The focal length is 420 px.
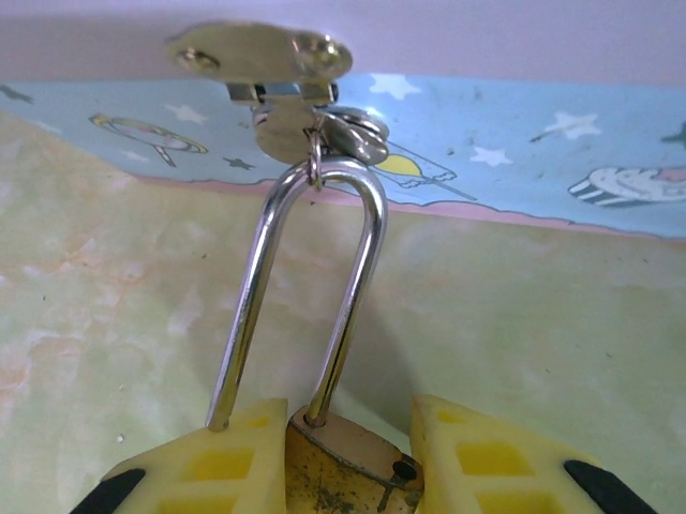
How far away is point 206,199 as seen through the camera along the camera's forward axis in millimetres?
124

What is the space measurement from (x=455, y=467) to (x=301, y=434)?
0.095 feet

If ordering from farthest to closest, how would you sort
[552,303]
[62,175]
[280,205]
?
1. [62,175]
2. [552,303]
3. [280,205]

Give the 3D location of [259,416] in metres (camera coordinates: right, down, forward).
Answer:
(-0.017, 0.031, 0.082)

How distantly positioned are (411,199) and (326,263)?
0.028m

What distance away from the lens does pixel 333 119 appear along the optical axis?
63 mm

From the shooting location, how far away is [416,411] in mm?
85

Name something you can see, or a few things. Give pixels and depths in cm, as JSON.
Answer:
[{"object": "table", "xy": [130, 322], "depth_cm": 12.3}, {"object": "padlock", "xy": [341, 464], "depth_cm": 7.4}, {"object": "pastel tin", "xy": [515, 161], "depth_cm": 6.9}]

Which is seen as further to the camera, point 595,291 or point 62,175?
point 62,175

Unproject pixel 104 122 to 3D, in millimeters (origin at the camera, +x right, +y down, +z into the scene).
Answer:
(-49, -28, 85)

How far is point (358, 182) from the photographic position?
0.240 ft

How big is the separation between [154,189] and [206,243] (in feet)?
0.090

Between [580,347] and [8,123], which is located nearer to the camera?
[580,347]

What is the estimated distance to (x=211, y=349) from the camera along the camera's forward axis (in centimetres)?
11.4

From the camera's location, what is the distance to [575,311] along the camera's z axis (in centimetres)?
9.1

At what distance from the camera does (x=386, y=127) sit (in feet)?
0.212

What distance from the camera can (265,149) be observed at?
7.9cm

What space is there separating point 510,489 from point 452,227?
60 mm
